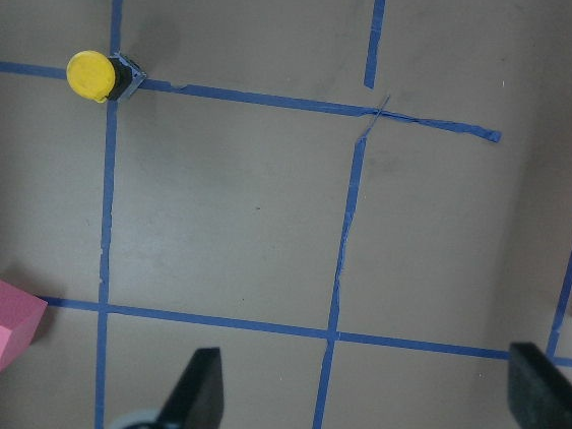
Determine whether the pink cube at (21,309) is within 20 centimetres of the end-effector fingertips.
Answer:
no
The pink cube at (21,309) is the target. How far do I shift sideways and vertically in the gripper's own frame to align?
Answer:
left by 31.8 centimetres and down by 9.6 centimetres
